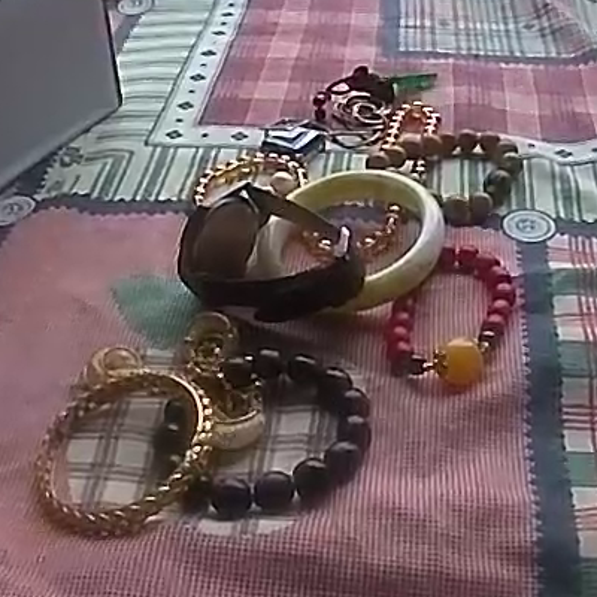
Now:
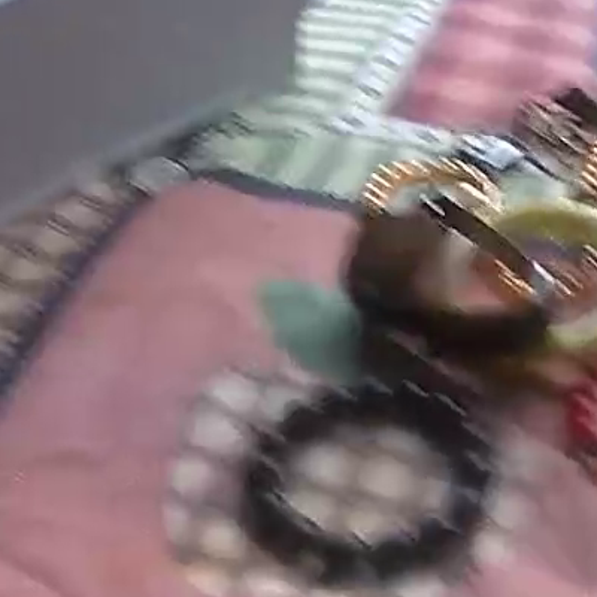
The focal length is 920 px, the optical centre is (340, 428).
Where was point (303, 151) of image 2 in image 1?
[133, 167]
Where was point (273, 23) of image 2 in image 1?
[93, 60]
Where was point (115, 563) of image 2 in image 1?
[32, 526]
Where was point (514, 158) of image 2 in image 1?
[314, 141]
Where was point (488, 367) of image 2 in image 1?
[313, 318]
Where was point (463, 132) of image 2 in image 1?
[270, 126]
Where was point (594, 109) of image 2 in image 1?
[383, 85]
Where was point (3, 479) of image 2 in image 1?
out of view
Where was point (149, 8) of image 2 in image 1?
out of view
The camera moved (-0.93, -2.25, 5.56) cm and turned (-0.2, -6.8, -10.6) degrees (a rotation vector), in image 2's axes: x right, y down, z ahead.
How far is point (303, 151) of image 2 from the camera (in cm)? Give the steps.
In image 1: (133, 167)
Lens distortion: too large to triangulate
Depth by eye ≈ 39.5 cm
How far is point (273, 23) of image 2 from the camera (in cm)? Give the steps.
In image 1: (93, 60)
Lens distortion: too large to triangulate
Depth by eye ≈ 40.2 cm
